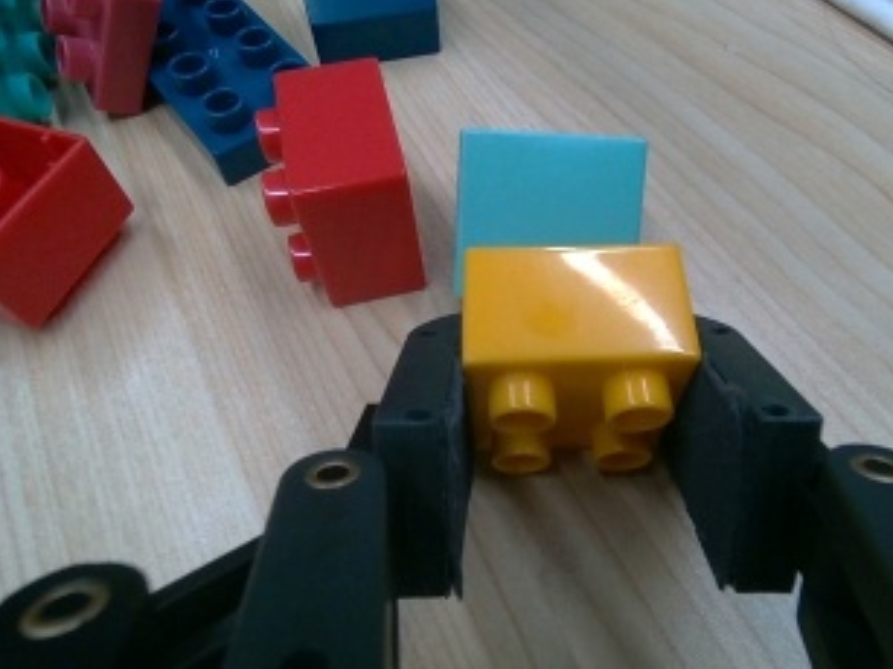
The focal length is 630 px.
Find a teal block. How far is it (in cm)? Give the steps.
Location: (551, 184)
Opposite edges: (457, 211), (637, 220)
Apparent size = √((637 − 457)² + (220 − 211)²) = 180 px
Physical size ≈ 3.2 cm
Distance from the camera = focal length × physical size / apparent size = 630 × 3.2 / 180 = 11.2 cm
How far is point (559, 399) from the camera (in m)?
0.081
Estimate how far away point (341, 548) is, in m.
0.055
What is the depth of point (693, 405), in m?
0.080
